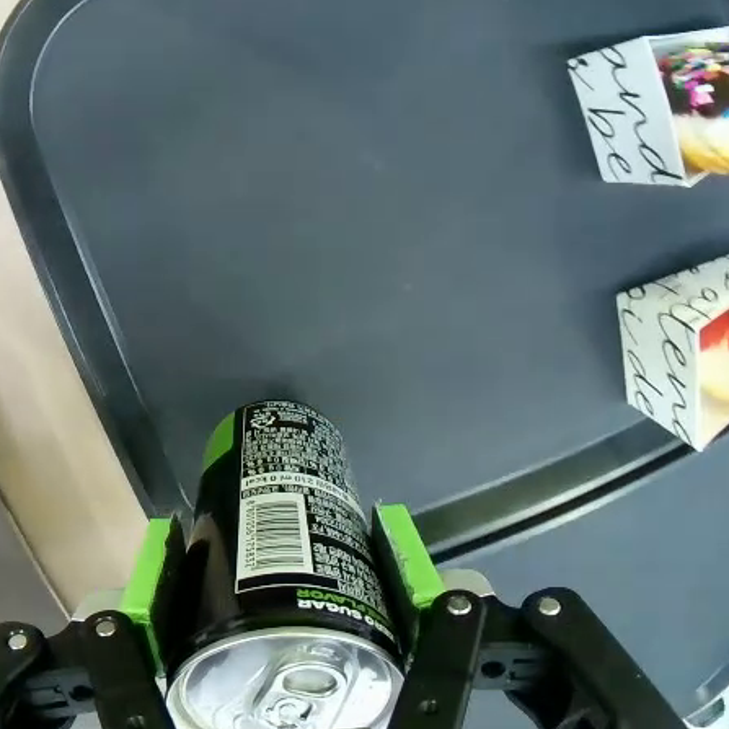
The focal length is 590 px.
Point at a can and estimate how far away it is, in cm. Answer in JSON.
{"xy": [284, 646], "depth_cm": 9.6}
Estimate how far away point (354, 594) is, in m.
0.105
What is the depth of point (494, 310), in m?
0.218
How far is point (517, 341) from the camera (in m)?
0.223
